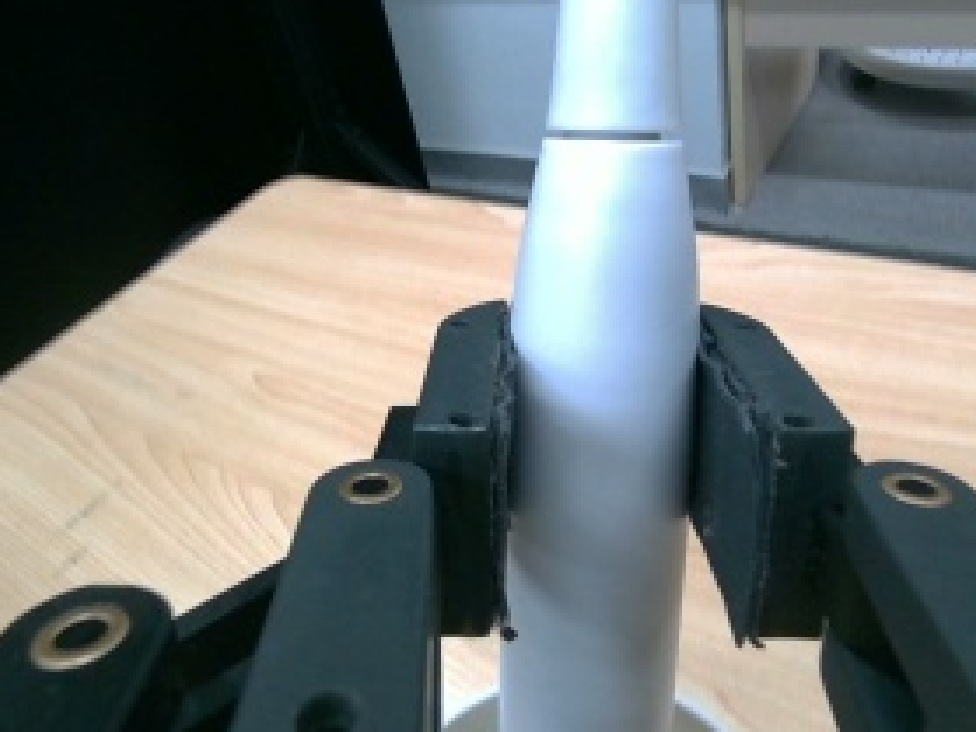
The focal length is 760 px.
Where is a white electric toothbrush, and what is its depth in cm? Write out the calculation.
Location: (606, 274)
Endpoints: (512, 316), (697, 321)
Span in the image = sqrt((697 - 512)^2 + (321 - 316)^2) = 185 px
True span: about 2.2 cm
Depth = focal length * true span / span in the image = 760 * 2.2 / 185 = 9.0 cm
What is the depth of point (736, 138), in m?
1.367
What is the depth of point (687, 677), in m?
0.234
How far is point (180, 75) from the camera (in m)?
1.127
